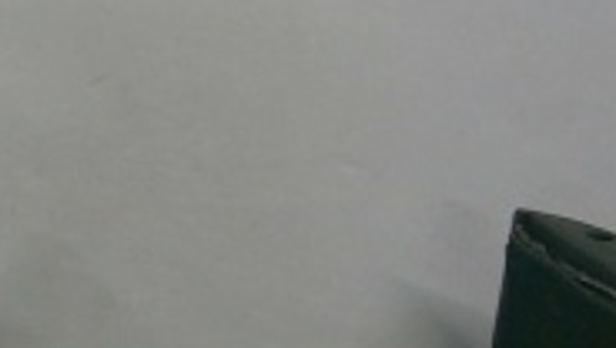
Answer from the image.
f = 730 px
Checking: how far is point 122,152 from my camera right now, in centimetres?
12.5
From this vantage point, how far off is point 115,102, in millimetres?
130
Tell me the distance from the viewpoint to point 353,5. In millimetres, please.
155
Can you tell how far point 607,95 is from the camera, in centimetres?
15.7
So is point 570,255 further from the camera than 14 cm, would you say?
No
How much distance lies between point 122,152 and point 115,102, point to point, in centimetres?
1.1
